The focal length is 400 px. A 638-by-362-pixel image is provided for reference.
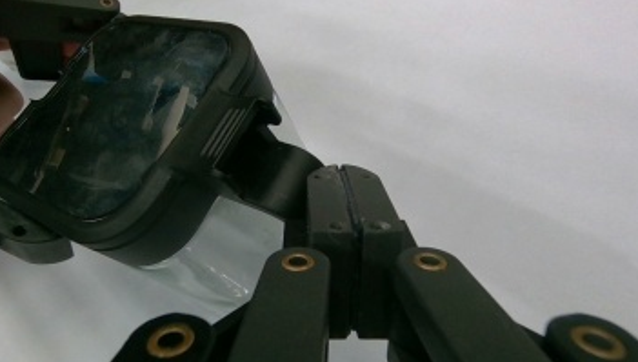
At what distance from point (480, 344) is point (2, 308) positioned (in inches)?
9.43

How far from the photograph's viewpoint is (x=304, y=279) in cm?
6.6

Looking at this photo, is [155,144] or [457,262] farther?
[155,144]

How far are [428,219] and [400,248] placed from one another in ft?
0.287

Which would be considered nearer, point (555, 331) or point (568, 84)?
point (555, 331)

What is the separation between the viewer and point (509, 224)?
0.151 metres

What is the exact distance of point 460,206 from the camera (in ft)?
0.524

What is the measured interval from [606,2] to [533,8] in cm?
3.0

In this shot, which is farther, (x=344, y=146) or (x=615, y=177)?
(x=344, y=146)

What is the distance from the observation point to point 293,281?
0.216 feet

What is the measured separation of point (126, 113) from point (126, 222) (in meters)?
0.035

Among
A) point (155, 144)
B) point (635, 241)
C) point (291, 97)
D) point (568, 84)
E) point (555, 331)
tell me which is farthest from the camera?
point (291, 97)

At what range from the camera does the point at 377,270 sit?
7.8 centimetres

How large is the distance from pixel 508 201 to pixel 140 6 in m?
0.307

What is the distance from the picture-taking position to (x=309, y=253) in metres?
0.074

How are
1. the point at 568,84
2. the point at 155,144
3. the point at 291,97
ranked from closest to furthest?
the point at 155,144, the point at 568,84, the point at 291,97

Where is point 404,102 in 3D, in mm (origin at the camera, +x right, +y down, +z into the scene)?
(41, -38, 193)

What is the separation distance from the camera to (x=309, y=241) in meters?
0.079

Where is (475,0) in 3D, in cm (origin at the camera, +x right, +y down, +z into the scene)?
(8.4, -9.7, 21.4)

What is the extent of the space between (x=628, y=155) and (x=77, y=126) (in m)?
0.194

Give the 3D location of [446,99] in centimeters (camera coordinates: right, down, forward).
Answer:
(6.0, -3.9, 18.7)

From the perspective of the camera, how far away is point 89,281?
0.630 ft

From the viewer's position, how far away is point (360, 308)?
0.079 m
